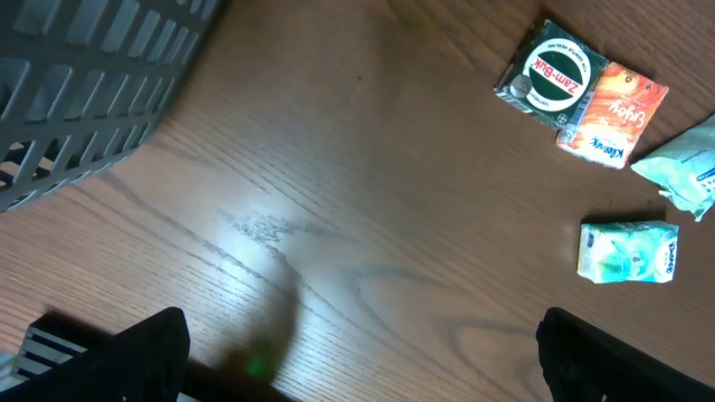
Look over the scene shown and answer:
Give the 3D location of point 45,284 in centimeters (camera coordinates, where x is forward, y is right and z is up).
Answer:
(33.8, -29.6, -7.8)

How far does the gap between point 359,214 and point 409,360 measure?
162 mm

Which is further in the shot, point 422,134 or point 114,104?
point 422,134

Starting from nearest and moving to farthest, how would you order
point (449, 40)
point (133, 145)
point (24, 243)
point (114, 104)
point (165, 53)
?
point (114, 104)
point (165, 53)
point (133, 145)
point (449, 40)
point (24, 243)

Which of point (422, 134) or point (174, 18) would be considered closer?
point (174, 18)

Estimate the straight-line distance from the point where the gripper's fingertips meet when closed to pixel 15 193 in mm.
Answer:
179

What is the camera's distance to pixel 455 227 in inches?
13.31

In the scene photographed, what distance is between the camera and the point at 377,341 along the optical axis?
0.362 meters

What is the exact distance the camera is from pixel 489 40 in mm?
302

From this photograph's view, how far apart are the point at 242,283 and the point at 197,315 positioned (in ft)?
0.189

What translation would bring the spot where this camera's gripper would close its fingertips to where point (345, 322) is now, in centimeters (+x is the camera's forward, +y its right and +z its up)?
(26.1, -1.3, -8.4)

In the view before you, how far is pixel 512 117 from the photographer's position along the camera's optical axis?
1.041 feet

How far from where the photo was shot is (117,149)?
0.254 m

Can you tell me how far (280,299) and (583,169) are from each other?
0.308 meters

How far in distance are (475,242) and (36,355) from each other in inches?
16.65

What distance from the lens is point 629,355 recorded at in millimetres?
68

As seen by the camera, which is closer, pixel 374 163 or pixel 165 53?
pixel 165 53

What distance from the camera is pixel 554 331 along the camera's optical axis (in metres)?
0.086

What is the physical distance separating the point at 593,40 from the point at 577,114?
6.9 centimetres

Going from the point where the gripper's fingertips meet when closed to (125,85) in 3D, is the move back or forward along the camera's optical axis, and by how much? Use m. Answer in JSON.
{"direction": "forward", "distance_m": 0.116}

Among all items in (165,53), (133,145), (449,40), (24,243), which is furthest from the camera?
(24,243)

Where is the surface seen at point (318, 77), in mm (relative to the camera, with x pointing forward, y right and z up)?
(304, -34, 104)

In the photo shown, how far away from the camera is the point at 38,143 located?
0.539 feet

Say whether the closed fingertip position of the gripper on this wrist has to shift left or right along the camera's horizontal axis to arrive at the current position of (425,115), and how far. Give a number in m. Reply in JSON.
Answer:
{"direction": "right", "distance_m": 0.057}

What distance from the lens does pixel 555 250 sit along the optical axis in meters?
0.347

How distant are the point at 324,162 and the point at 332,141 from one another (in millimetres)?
20

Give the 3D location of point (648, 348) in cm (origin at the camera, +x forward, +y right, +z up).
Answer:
(37.5, 30.2, -15.4)
